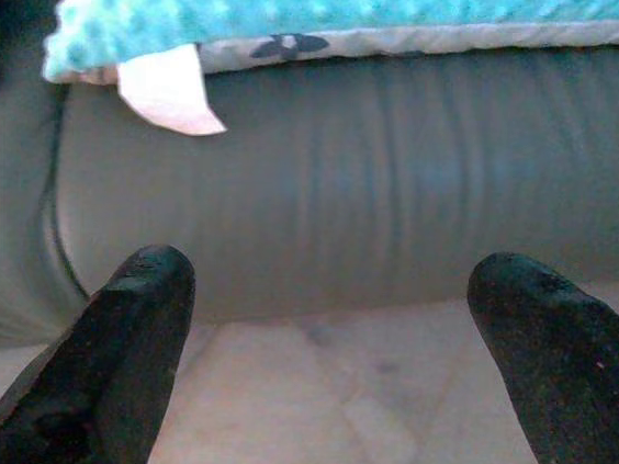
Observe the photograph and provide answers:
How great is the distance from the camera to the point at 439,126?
27.0 centimetres

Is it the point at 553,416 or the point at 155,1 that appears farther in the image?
the point at 155,1

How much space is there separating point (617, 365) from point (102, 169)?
10.74 inches

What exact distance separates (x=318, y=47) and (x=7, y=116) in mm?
203

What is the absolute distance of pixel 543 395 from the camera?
7.3 centimetres

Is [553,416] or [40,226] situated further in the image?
[40,226]

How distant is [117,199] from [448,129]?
0.20 metres

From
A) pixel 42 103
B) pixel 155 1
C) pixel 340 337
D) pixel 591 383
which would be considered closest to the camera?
pixel 591 383

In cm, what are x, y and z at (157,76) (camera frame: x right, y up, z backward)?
(-8.1, 8.3, -23.7)

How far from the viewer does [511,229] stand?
11.32 inches

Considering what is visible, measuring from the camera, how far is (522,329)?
0.262ft

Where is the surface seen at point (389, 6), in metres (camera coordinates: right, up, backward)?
(0.042, 0.119, -0.235)

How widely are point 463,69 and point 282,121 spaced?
119 mm

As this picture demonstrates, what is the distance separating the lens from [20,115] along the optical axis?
282mm

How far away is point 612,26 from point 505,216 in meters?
0.13

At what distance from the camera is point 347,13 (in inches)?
9.19

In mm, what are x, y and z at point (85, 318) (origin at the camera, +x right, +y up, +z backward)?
(-36, -14, -69)

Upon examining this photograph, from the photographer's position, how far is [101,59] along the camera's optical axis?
0.803 ft

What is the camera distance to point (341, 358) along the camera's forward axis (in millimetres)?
651

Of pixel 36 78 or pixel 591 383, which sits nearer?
pixel 591 383

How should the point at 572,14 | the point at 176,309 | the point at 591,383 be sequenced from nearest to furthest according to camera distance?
the point at 591,383 → the point at 176,309 → the point at 572,14

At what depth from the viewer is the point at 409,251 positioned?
28.9cm

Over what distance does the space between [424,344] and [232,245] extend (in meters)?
0.47
